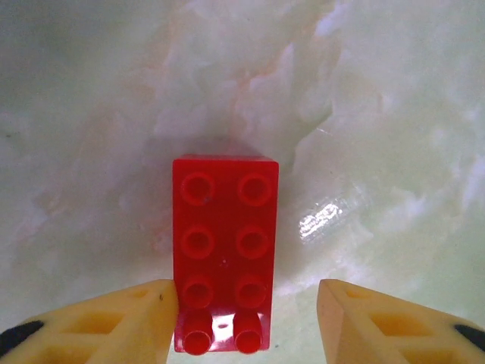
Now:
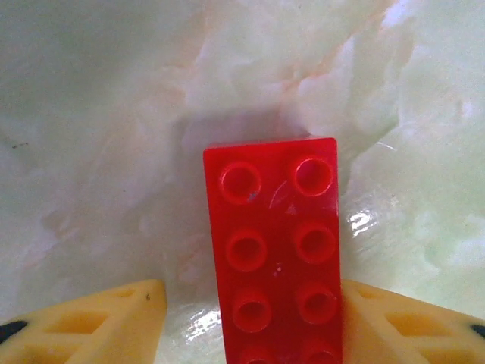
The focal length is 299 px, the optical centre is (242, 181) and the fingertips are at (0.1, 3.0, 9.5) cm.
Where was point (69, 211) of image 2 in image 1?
[57, 191]
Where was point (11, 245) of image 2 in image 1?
[6, 222]
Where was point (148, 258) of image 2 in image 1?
[127, 230]
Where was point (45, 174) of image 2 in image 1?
[34, 160]
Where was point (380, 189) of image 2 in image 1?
[319, 168]
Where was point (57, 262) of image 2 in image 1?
[48, 235]
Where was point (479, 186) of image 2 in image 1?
[399, 163]
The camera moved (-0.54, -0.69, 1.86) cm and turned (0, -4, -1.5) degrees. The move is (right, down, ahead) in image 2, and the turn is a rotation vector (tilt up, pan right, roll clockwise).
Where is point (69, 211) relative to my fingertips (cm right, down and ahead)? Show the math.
Same point in image 1: (57, 191)
Lens distortion: small
With the camera's turn undone = (57, 191) rotated by (0, 4, 1.5) degrees = (85, 186)
Shift in y = 186 - 211 = -25 px
Pixels from centre = 186 - 181 = 5 px
Depth = (focal length * move down - pixels from centre * move ahead) / shift = (299 * (-0.69) - 5 * 1.86) / (-25) = (-206.31 - 9.3) / (-25) = -215.61 / (-25) = 8.6 cm
Right of the camera = (x - centre x) * depth / focal length = (69 - 242) * 8.6 / 299 = -5.0 cm
Down from the camera = (y - centre y) * depth / focal length = (211 - 181) * 8.6 / 299 = 0.9 cm
Offset = (right, down, depth) - fingertips = (-5.0, 0.9, 8.6) - (0.1, 3.0, 9.5) = (-5.1, -2.1, -0.9) cm
If I closed now, would that point be between the fingertips? no
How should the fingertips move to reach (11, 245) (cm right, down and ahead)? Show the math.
Same point in image 1: (6, 222)
Lens distortion: small
With the camera's turn undone = (6, 222) rotated by (0, 4, 1.5) degrees = (37, 214)
Shift in y = 214 - 245 = -31 px
Pixels from centre = 214 - 181 = 33 px
Depth = (focal length * move down - pixels from centre * move ahead) / shift = (299 * (-0.69) - 33 * 1.86) / (-31) = (-206.31 - 61.38) / (-31) = -267.69 / (-31) = 8.6 cm
Right of the camera = (x - centre x) * depth / focal length = (11 - 242) * 8.6 / 299 = -6.6 cm
Down from the camera = (y - centre y) * depth / focal length = (245 - 181) * 8.6 / 299 = 1.8 cm
Offset = (right, down, depth) - fingertips = (-6.6, 1.8, 8.6) - (0.1, 3.0, 9.5) = (-6.7, -1.2, -0.9) cm
If I closed now, would that point be between the fingertips? no
